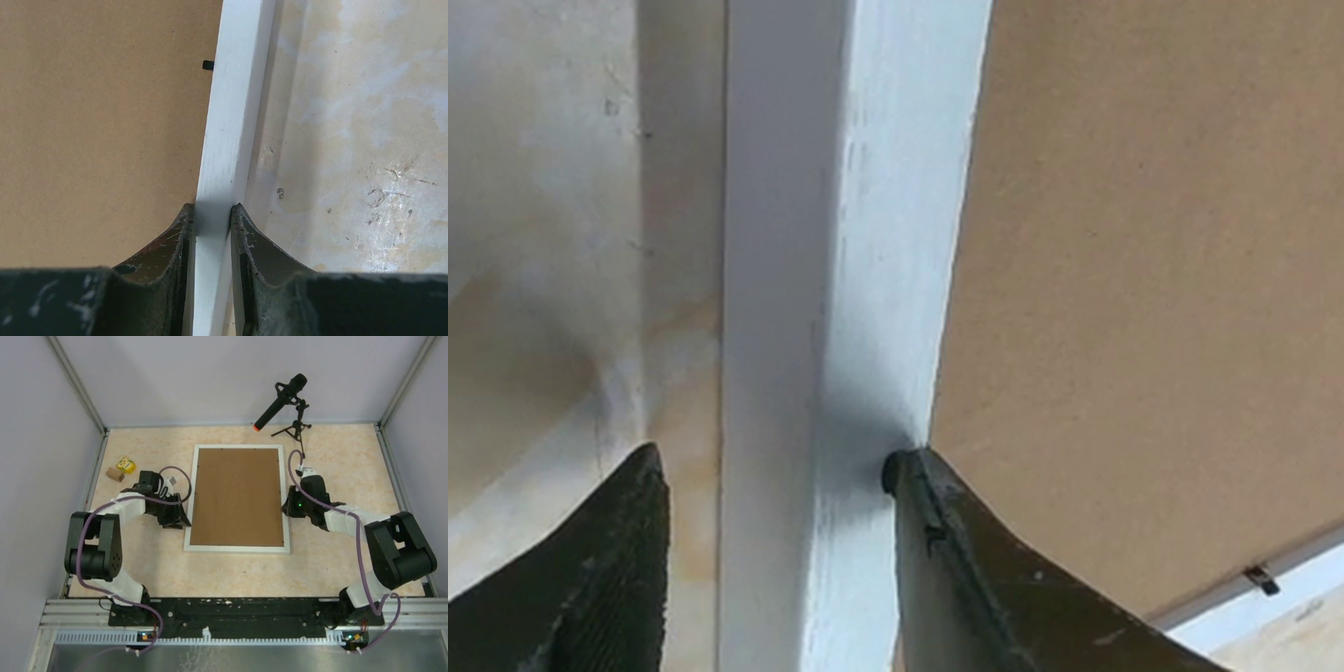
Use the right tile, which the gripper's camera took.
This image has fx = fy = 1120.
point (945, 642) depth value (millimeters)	103
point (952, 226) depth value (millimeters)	130
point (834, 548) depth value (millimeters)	150
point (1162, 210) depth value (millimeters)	178
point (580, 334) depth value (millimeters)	139
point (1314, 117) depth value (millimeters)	189
